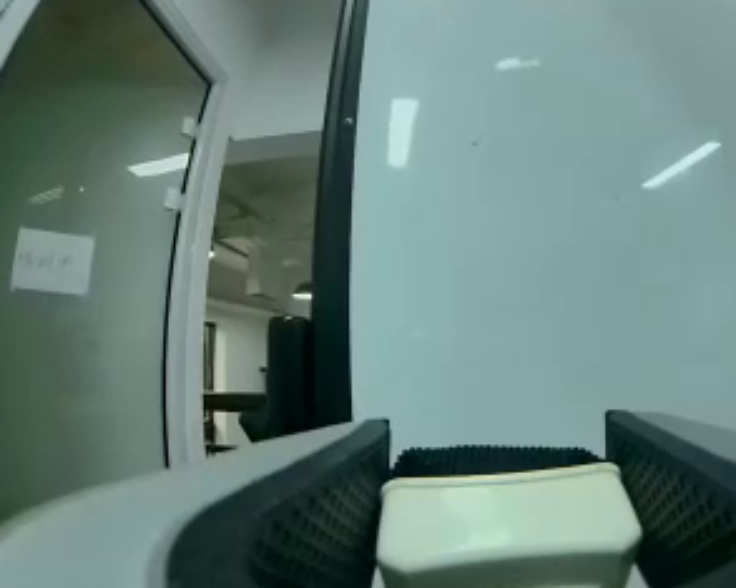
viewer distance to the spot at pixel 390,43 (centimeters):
22.7
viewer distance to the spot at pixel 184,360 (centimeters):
147.2
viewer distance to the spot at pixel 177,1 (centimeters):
124.7
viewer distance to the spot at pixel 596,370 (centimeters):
18.0
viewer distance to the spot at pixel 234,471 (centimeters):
7.1
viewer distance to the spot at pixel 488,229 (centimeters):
20.0
